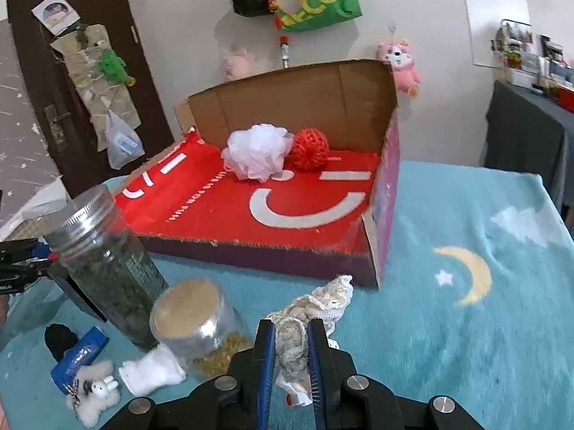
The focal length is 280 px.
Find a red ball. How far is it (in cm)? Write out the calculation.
Pixel: (309, 148)
Edges: (291, 149), (329, 149)
Span in the image = 329 - 291 = 38 px
True span ≈ 5.0 cm
Distance = focal length * true span / span in the image = 280 * 5.0 / 38 = 36.8 cm
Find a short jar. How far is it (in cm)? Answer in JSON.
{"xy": [199, 325], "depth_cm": 11.5}
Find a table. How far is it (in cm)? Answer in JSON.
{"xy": [495, 330], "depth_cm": 15.0}
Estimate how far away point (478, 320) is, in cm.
16.0
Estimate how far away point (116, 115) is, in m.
1.149
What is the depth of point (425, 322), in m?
0.173
